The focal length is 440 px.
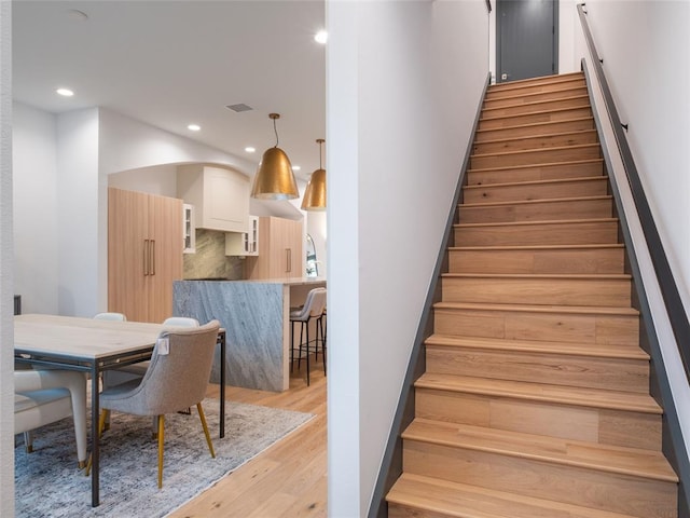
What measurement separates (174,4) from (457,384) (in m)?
2.83

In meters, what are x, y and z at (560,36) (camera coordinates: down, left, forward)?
(-3.29, -3.18, 6.45)

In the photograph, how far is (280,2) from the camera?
2744mm

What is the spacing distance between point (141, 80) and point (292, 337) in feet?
9.19

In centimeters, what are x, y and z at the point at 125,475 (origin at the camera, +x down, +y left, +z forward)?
(120, 122, 243)

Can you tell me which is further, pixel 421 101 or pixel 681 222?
pixel 421 101

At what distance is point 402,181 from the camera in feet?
6.98

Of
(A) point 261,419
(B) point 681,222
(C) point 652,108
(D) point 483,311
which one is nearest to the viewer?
(B) point 681,222

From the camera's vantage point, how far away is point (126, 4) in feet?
9.04

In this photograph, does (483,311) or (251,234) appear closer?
(483,311)

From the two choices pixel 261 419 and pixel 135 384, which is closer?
pixel 135 384

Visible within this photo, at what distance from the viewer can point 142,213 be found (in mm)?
5016

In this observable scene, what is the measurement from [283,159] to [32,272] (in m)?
2.82

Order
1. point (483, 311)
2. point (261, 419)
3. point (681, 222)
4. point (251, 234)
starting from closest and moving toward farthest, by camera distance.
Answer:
point (681, 222) < point (483, 311) < point (261, 419) < point (251, 234)

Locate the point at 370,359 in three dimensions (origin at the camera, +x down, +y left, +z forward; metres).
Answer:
(0.40, -0.10, 1.74)

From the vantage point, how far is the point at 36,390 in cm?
236

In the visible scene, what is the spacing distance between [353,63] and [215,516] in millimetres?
2077

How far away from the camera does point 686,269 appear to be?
1.61 metres

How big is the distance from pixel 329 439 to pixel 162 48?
311 centimetres

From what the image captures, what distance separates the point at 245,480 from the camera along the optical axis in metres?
2.38

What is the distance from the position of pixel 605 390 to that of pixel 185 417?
9.19ft

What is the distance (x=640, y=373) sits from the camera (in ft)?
6.57

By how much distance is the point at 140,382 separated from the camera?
2.50 m
